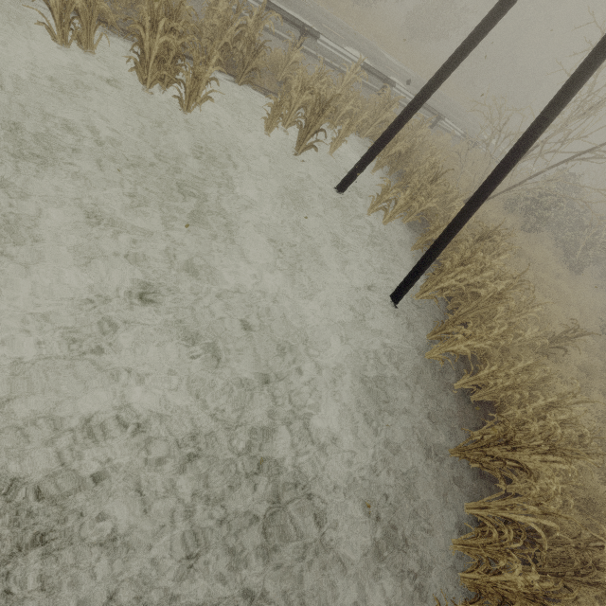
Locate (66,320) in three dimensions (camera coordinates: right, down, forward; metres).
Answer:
(-3.11, 0.23, 3.99)

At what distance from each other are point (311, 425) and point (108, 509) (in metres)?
2.84

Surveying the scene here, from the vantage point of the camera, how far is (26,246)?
13.7 feet

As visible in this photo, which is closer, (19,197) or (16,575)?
(16,575)

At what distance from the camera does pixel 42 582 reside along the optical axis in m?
2.84

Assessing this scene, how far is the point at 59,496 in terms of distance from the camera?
3170mm

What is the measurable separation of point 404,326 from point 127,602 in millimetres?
6681

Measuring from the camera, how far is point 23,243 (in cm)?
418

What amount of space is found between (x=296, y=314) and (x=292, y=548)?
3.61 metres

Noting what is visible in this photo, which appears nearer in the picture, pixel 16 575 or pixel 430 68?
pixel 16 575

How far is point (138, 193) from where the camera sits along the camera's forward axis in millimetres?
5535

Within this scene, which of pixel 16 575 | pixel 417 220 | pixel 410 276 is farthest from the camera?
pixel 417 220

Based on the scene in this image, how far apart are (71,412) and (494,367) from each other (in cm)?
732

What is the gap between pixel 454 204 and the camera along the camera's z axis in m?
10.0

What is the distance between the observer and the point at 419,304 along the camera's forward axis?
836cm

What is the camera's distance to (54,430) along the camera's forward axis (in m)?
3.41

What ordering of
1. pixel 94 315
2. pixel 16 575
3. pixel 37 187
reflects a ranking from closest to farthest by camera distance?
pixel 16 575
pixel 94 315
pixel 37 187

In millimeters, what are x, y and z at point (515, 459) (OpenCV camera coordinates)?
(3686, 2717, 5254)

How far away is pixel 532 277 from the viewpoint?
1331 cm

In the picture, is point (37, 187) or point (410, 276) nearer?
point (37, 187)

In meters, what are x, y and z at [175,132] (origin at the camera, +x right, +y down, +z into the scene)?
(-2.88, -3.86, 6.84)

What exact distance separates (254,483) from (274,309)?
2873mm

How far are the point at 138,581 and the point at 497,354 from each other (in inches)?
351
